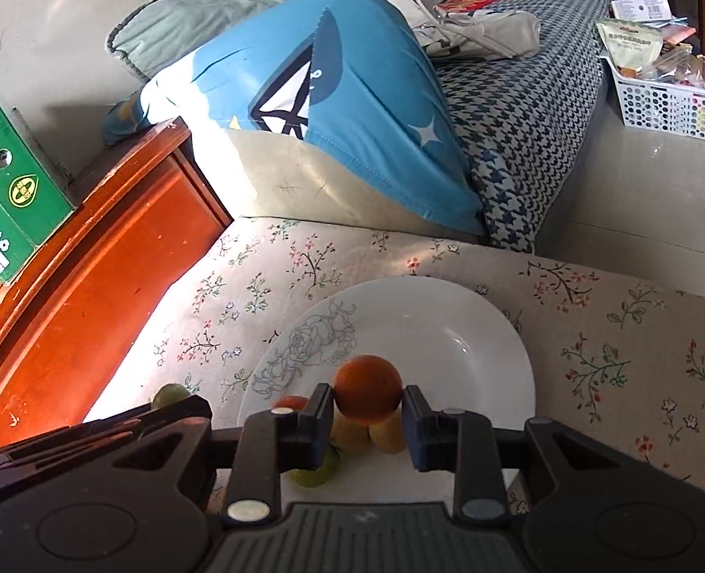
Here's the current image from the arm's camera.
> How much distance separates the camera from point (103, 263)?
0.395 meters
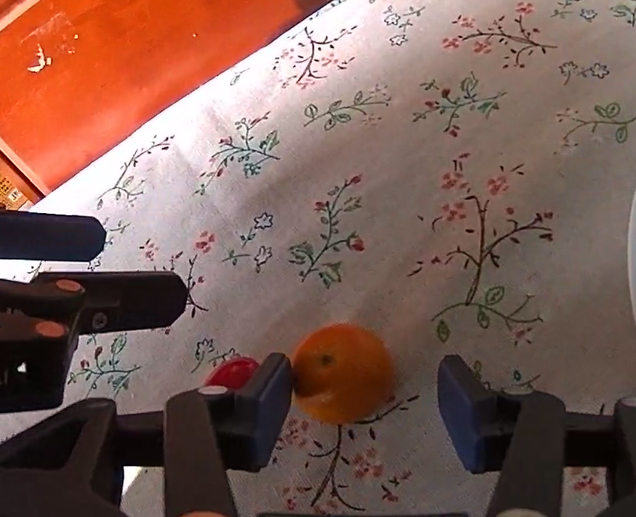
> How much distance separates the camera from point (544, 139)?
0.206 meters
